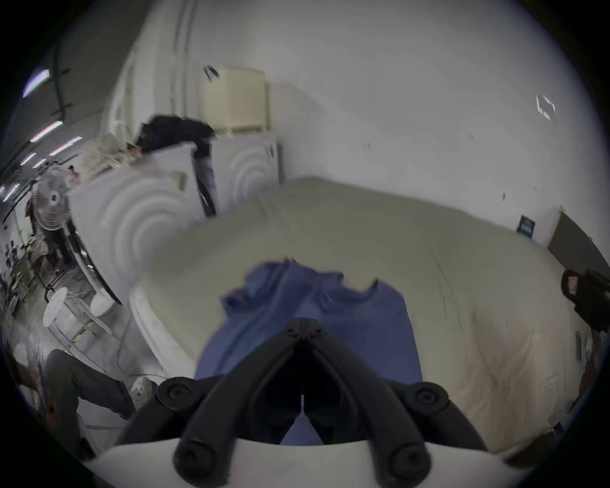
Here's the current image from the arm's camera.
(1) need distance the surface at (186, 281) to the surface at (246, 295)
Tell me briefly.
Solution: The actual distance between the surface at (186, 281) and the surface at (246, 295) is close to 17.9cm.
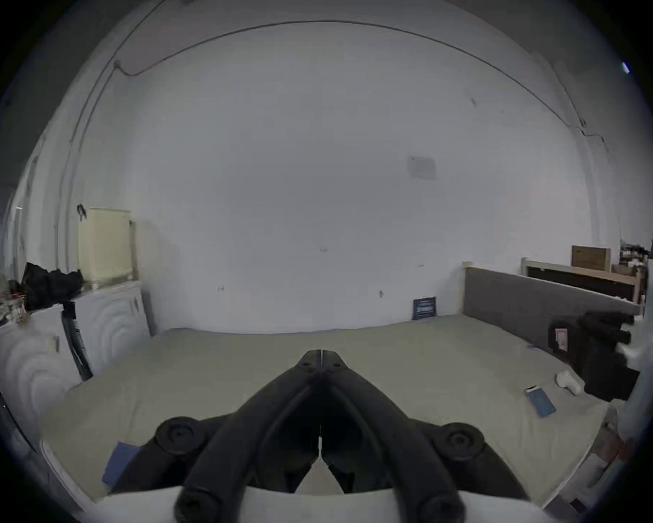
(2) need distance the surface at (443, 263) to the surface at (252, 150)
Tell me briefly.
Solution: The actual distance between the surface at (443, 263) and the surface at (252, 150) is close to 140.0cm.
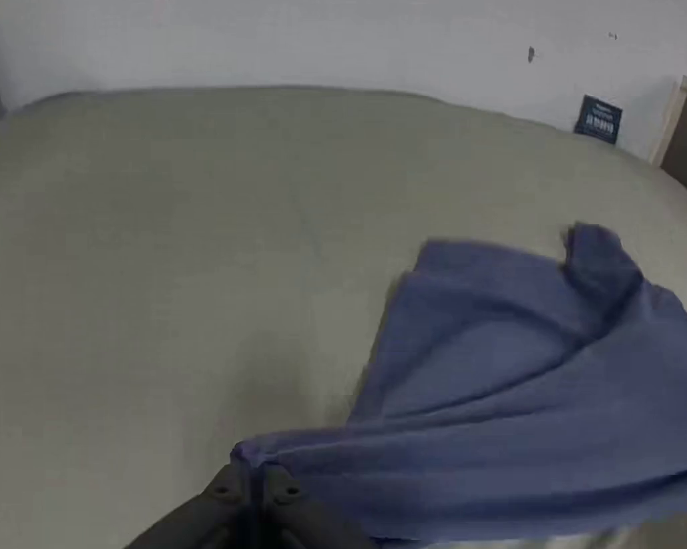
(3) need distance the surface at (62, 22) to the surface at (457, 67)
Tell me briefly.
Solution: The actual distance between the surface at (62, 22) and the surface at (457, 67) is close to 108.7cm.
